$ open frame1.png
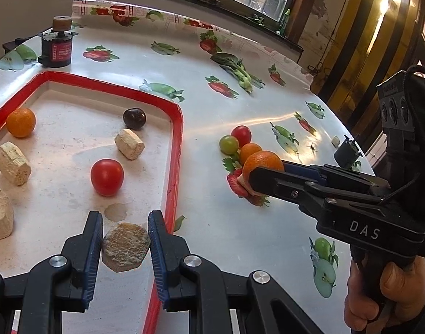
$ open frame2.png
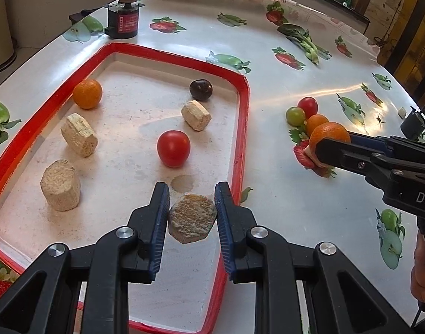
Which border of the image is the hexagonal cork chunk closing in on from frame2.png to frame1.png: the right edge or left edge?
left edge
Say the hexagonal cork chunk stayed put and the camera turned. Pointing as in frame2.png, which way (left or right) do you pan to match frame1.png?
right
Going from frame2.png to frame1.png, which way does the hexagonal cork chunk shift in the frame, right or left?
left
